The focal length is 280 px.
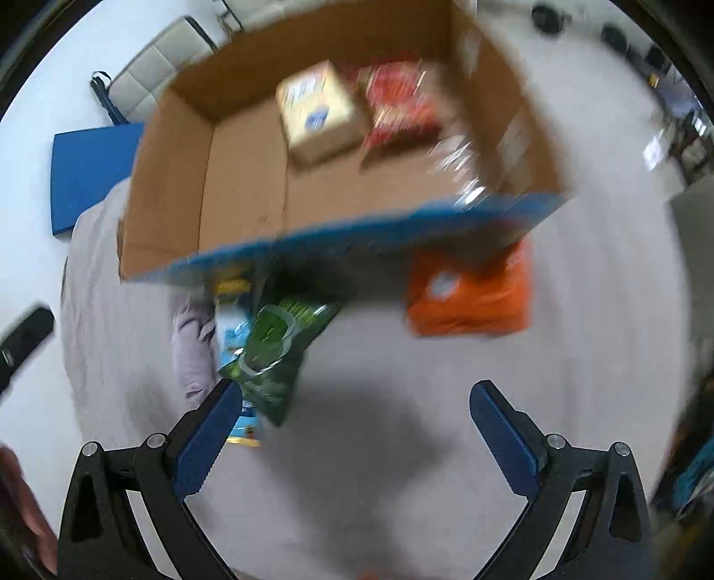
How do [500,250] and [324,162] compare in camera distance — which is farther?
[324,162]

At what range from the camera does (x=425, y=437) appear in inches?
8.33

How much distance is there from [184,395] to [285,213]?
24.4 centimetres

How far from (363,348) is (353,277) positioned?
61mm

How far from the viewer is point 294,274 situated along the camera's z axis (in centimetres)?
24.4

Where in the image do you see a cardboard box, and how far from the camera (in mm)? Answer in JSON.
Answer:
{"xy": [250, 200], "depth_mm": 256}

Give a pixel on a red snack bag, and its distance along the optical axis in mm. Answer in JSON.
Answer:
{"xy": [399, 106], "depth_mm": 189}

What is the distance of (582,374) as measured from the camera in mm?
178

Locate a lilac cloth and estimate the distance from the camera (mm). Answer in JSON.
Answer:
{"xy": [192, 343], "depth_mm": 266}

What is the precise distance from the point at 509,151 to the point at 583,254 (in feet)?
0.377

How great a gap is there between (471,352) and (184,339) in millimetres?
293

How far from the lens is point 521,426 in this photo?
2.68 inches

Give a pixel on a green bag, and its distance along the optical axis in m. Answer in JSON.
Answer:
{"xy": [277, 352], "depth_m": 0.214}

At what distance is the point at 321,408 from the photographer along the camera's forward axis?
9.22 inches

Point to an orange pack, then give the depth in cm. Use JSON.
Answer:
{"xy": [469, 299], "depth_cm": 17.8}

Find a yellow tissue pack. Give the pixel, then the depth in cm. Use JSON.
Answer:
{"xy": [319, 113], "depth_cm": 19.7}

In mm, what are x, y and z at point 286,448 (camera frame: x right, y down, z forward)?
(-69, 144, 239)

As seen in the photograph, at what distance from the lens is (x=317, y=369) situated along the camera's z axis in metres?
0.237

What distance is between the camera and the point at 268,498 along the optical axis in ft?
0.790

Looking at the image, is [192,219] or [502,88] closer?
[502,88]

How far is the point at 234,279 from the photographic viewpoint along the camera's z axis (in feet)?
0.811

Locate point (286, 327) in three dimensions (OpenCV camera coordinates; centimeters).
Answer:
(-5.6, 2.0, 21.7)
